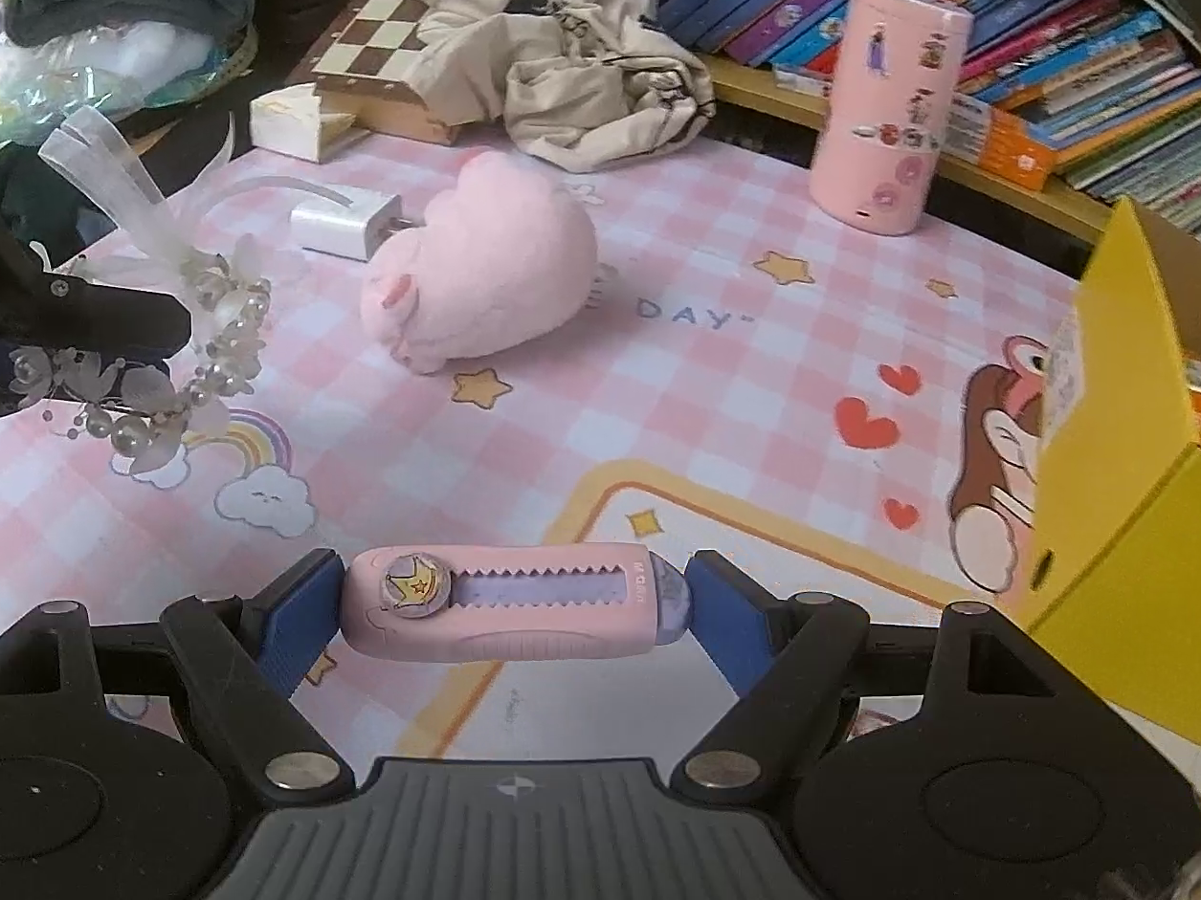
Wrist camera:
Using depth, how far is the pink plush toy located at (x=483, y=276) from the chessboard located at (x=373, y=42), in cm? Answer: 32.2 cm or so.
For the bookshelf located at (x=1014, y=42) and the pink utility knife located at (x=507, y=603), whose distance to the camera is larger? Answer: The bookshelf is further away.
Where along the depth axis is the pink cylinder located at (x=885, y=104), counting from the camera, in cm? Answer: 37.4 cm from the camera.
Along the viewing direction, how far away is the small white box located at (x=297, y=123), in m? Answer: I'd say 0.477 m.
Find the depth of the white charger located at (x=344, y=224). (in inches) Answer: Close to 14.9 in.
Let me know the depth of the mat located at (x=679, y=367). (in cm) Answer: That's 33.0 cm.
